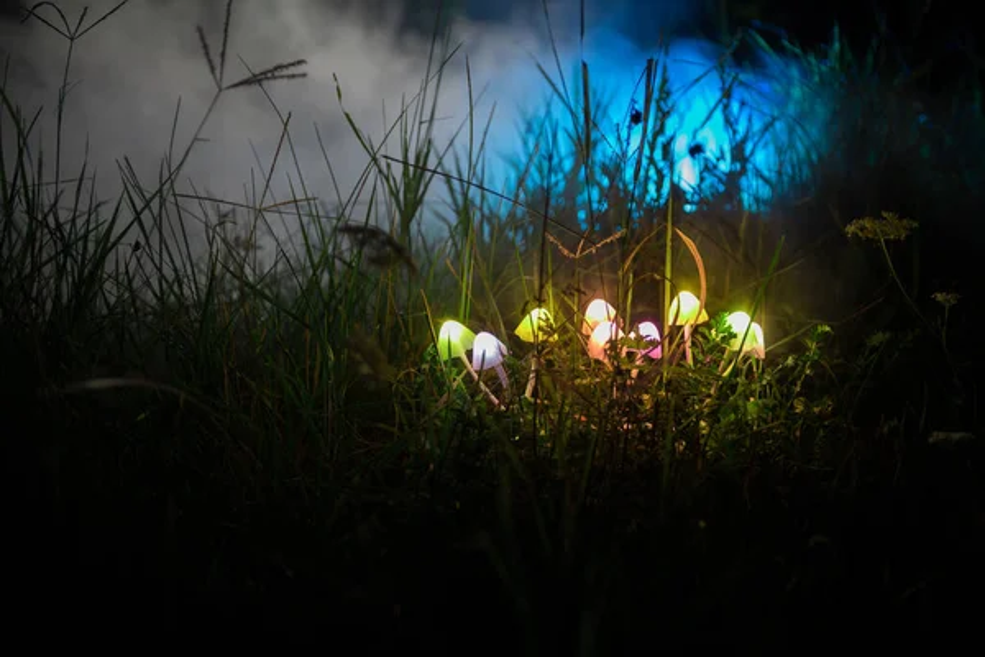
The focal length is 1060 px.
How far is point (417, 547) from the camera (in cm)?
78.1
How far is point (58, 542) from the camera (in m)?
0.775
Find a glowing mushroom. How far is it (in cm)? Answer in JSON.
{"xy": [536, 335], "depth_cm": 91.6}
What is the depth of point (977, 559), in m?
0.802
